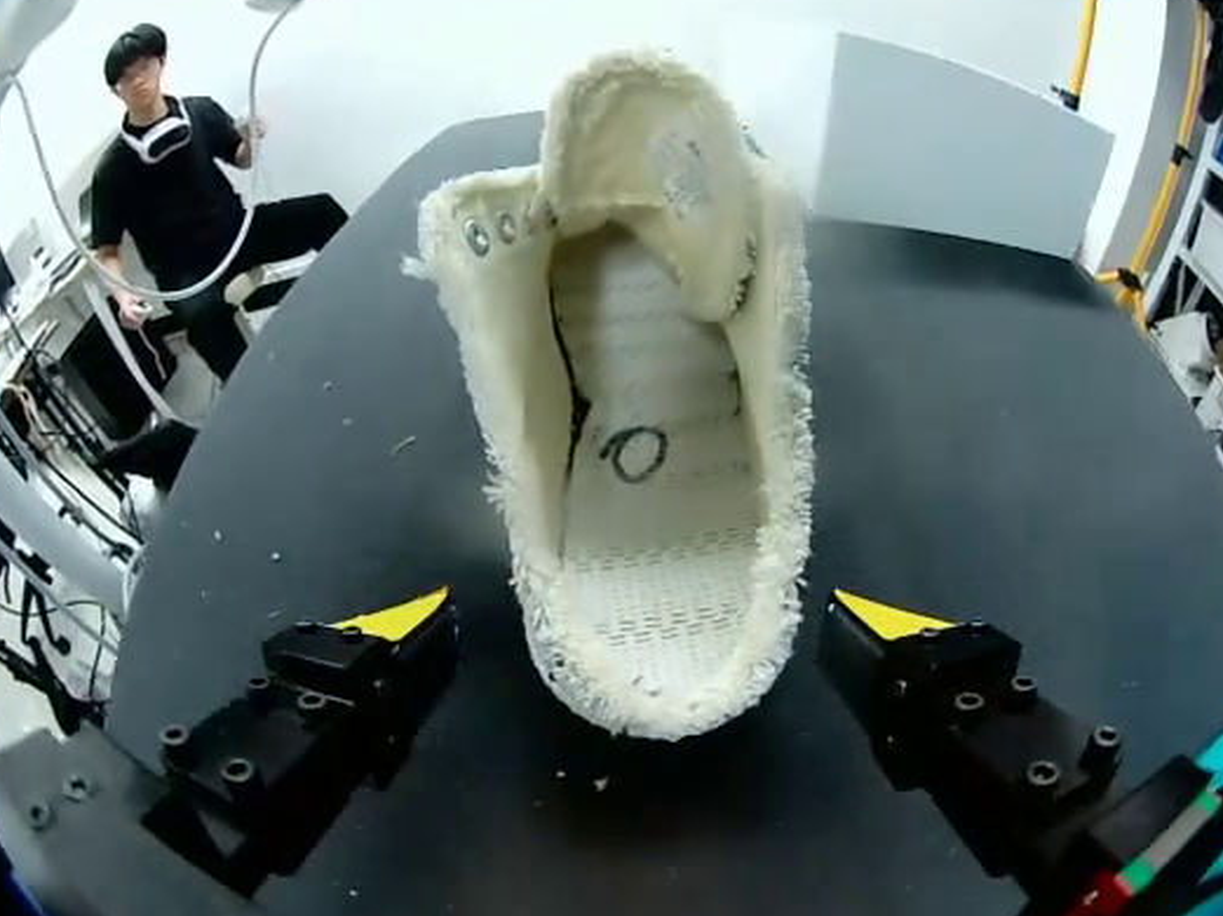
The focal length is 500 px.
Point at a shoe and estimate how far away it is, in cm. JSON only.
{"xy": [644, 412], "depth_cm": 18.4}
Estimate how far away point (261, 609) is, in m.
0.14
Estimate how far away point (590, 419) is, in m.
0.18
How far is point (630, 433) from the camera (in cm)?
17.8
